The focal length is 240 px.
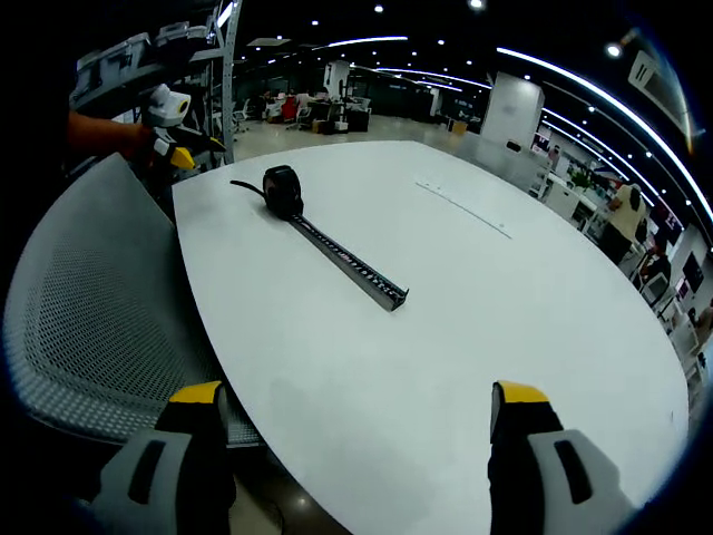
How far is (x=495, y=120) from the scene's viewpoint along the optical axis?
4268mm

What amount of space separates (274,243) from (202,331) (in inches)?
6.83

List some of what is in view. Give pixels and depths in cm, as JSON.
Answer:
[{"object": "blade", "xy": [351, 264], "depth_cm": 31.3}, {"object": "case", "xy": [281, 190], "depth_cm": 35.9}]

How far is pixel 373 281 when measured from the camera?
293mm

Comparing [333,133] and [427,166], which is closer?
[427,166]

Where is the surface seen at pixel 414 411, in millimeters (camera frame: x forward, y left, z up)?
(195, -52, -130)

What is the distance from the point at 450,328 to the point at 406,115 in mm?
6939

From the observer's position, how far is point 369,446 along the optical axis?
0.550ft

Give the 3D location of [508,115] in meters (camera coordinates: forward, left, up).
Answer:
(3.919, -3.627, 3.943)

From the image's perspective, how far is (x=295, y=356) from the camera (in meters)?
0.22

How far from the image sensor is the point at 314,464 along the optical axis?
0.15 m

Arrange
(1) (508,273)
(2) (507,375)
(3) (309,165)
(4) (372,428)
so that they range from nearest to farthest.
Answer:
(4) (372,428)
(2) (507,375)
(1) (508,273)
(3) (309,165)

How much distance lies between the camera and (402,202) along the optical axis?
502 mm

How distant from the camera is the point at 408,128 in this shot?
498.8cm

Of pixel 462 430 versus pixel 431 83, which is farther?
pixel 431 83

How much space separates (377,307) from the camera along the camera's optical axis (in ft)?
0.93

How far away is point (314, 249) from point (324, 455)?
0.897 ft

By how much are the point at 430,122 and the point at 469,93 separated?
4.999ft
